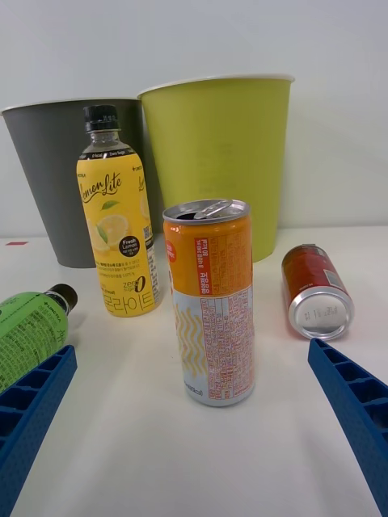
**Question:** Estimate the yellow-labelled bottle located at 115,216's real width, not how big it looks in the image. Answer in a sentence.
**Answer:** The true width of the yellow-labelled bottle located at 115,216 is 6.1cm.

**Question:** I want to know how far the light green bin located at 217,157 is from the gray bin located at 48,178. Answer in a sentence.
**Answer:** Measured in 3D, the distance from the light green bin located at 217,157 to the gray bin located at 48,178 is 22.5cm.

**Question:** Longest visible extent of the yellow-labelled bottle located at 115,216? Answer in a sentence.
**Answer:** From one end to the other, the yellow-labelled bottle located at 115,216 is roughly 20.5cm.

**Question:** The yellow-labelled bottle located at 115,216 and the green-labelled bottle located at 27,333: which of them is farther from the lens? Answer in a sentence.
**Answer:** Ranking the yellow-labelled bottle located at 115,216 and the green-labelled bottle located at 27,333 by depth, the farther comes out as the yellow-labelled bottle.

